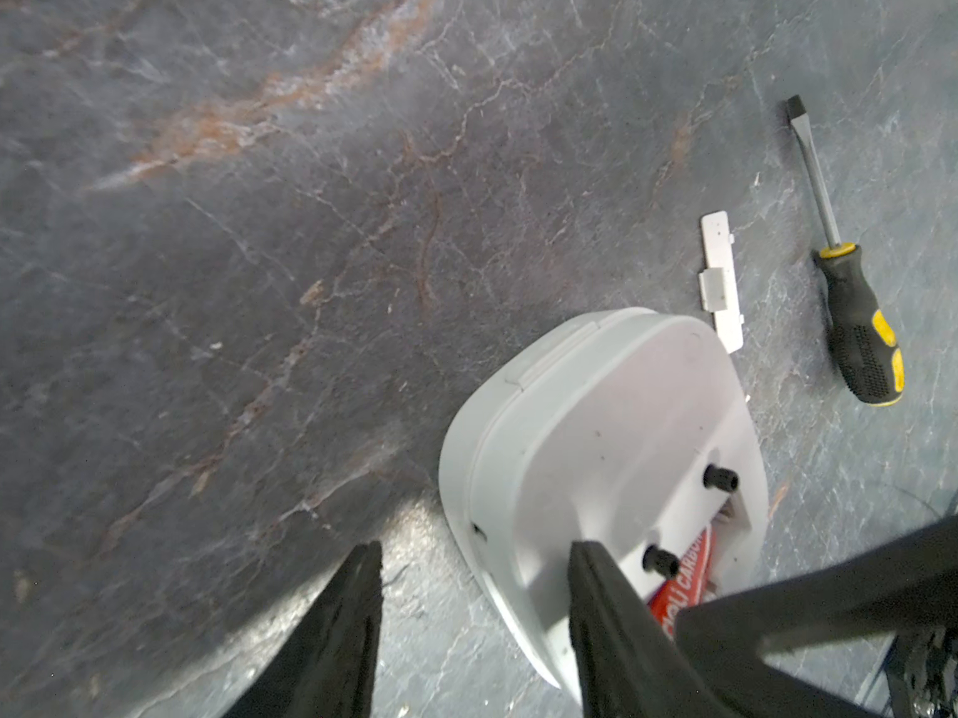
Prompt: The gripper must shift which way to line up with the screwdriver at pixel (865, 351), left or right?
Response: Right

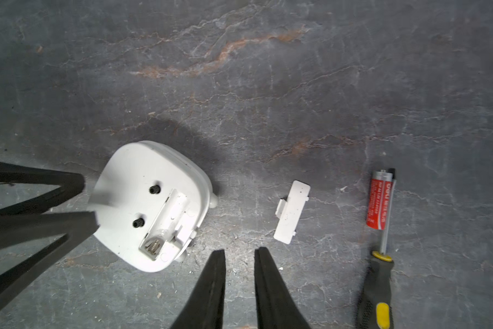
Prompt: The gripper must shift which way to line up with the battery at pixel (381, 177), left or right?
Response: Right

